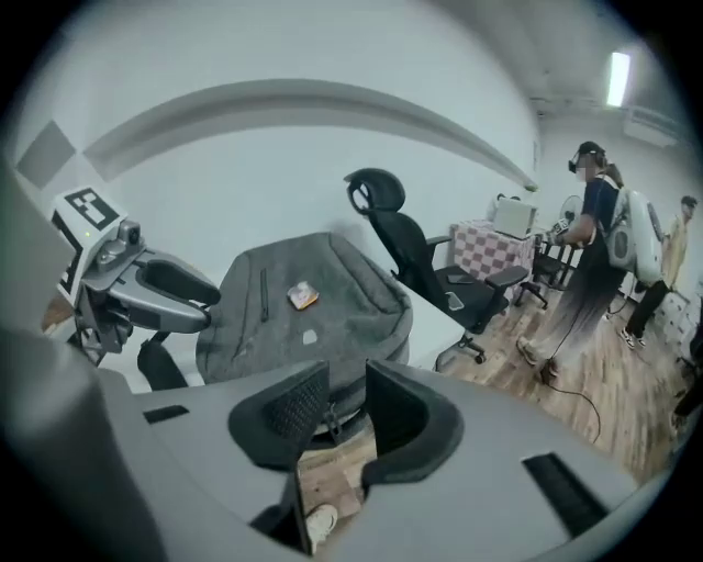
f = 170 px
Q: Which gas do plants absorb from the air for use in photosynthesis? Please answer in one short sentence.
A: Plants absorb carbon dioxide for use in photosynthesis.
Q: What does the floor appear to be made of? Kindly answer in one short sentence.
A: The floor appears to be made of wood or a wood-effect material.
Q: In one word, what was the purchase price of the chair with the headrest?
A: Unknown
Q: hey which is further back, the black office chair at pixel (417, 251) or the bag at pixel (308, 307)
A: black office chair
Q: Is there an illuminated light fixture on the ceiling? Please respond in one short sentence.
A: Yes, an illuminated light fixture is on the ceiling.
